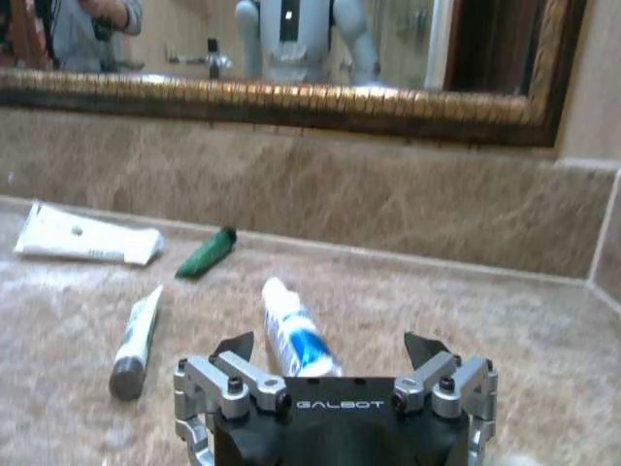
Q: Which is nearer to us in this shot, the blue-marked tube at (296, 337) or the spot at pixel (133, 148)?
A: the blue-marked tube at (296, 337)
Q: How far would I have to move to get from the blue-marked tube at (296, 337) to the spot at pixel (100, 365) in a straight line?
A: 7 in
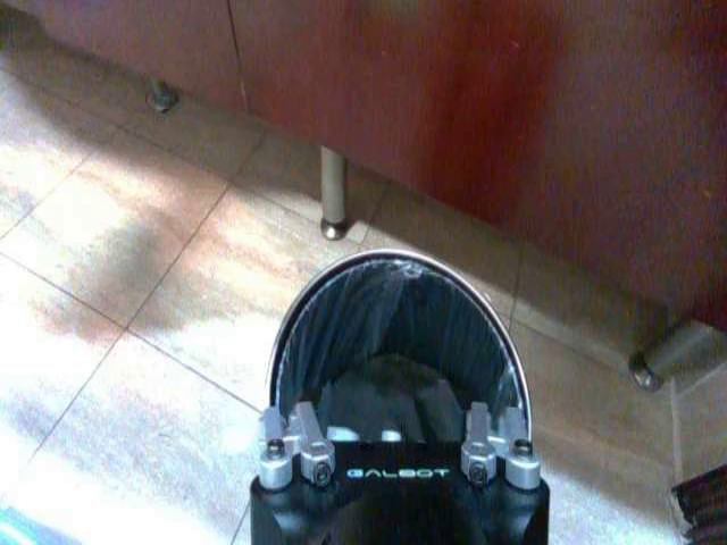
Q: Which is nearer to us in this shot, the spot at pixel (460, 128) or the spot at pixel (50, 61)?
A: the spot at pixel (460, 128)
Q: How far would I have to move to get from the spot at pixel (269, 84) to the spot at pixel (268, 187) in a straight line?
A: 10 in
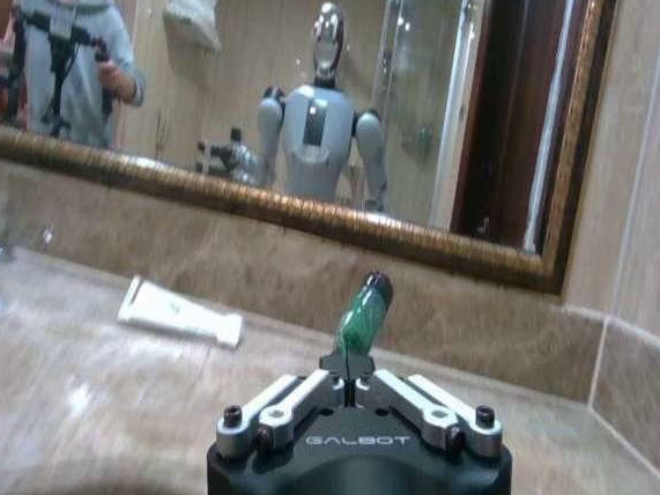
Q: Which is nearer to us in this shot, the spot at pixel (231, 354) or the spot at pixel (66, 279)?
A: the spot at pixel (231, 354)
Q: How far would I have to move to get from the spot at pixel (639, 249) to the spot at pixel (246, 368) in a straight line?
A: 25 in
